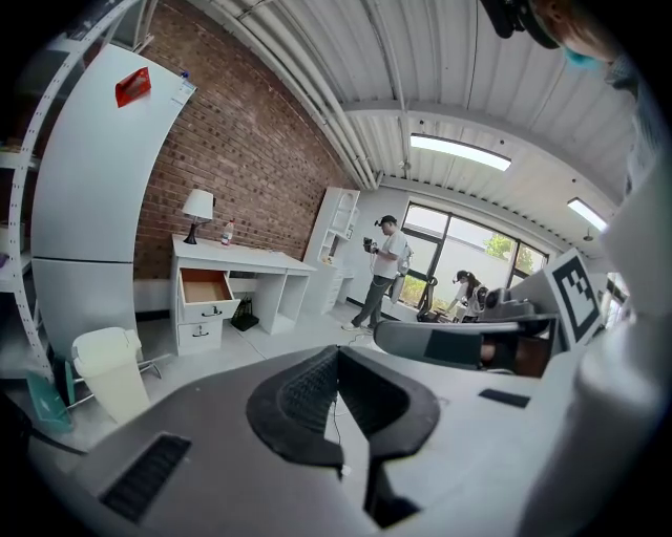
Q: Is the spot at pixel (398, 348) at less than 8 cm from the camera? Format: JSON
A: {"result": false}
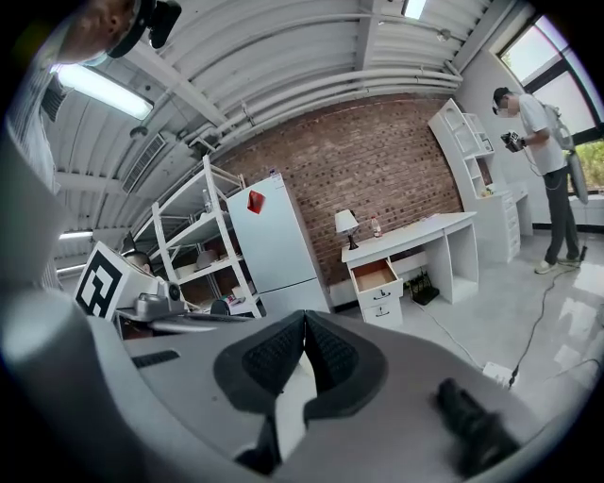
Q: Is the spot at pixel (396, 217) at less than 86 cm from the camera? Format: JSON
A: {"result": false}
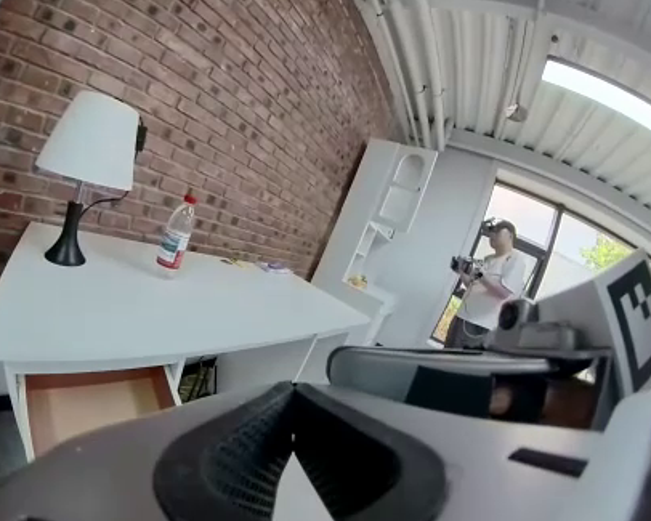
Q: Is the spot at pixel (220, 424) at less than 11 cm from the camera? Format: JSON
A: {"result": true}
